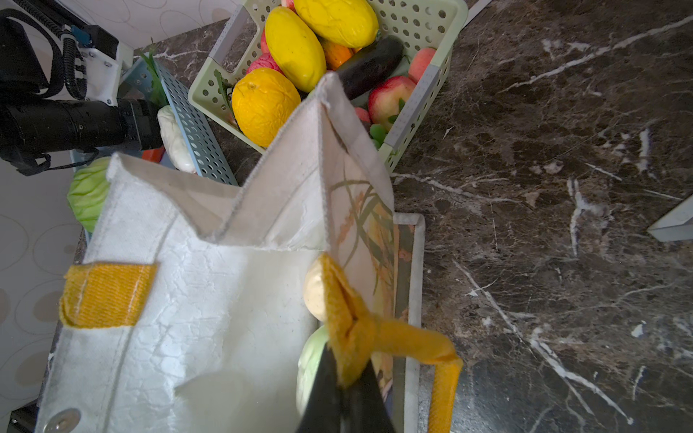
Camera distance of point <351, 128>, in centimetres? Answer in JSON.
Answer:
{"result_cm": 11}
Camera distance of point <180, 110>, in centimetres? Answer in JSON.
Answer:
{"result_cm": 34}
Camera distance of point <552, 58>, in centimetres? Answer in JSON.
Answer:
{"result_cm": 27}
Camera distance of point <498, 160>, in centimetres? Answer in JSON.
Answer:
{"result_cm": 27}
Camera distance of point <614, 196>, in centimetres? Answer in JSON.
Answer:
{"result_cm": 23}
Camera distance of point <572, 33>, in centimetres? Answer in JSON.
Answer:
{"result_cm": 26}
